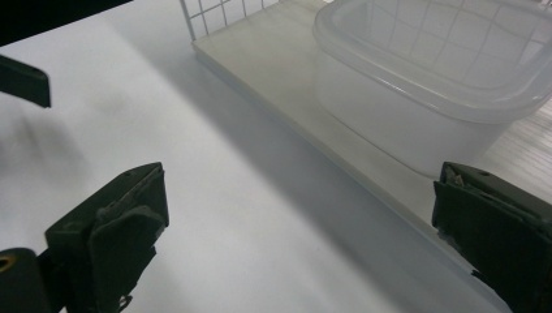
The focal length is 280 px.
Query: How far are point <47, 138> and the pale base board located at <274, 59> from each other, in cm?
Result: 20.5 centimeters
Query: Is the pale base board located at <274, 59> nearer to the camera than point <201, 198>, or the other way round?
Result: point <201, 198>
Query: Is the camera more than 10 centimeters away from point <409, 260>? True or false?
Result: true
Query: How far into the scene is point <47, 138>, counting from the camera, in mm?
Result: 235 millimeters
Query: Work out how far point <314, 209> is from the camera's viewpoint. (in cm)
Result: 18.4 centimeters
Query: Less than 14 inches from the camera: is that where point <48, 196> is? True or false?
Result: true
